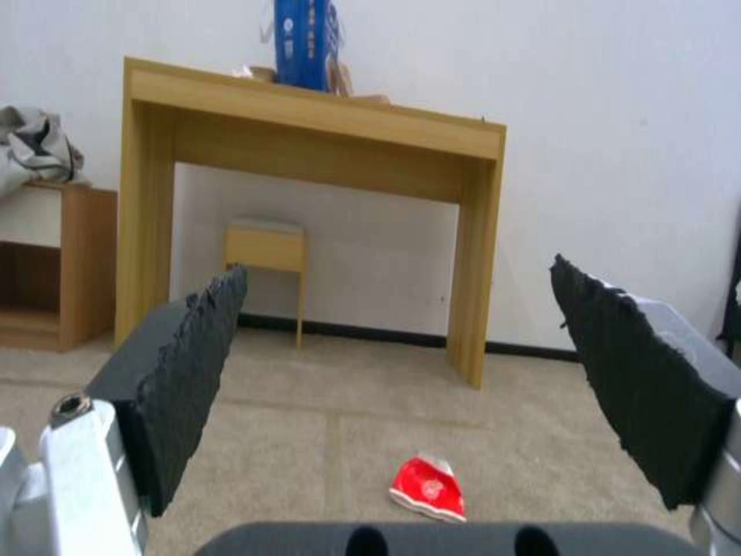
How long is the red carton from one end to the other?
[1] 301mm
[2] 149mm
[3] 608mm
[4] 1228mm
2
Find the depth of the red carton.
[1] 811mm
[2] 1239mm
1
